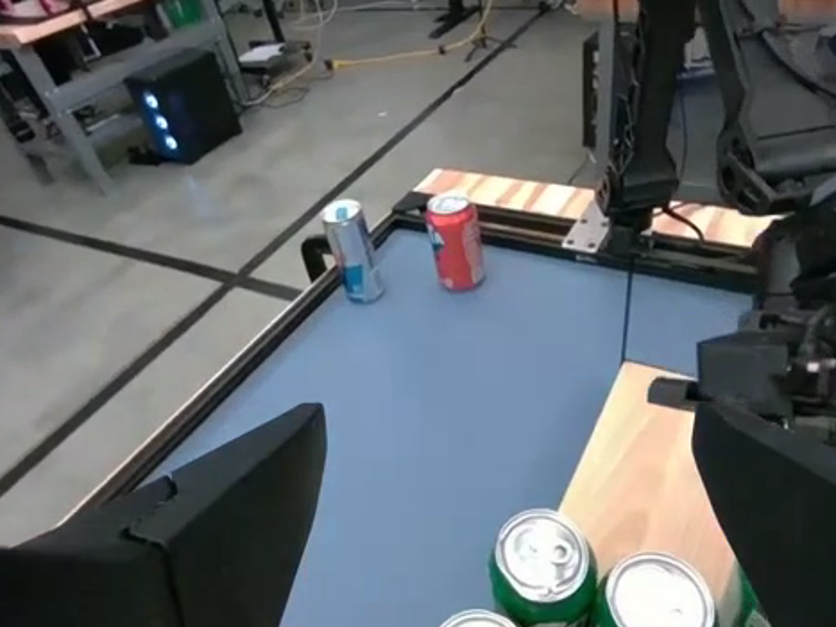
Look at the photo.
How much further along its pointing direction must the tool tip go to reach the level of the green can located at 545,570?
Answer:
Close to 6.3 in.
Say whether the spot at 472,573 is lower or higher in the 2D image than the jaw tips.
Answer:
In the 2D image, the spot at 472,573 appears lower than the jaw tips.
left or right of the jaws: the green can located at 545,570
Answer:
I'm going with right.
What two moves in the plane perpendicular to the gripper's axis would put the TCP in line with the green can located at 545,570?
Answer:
Move the gripper 1.5 in to the right and 7.1 in down.
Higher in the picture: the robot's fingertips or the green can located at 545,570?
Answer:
The robot's fingertips are higher in the picture.
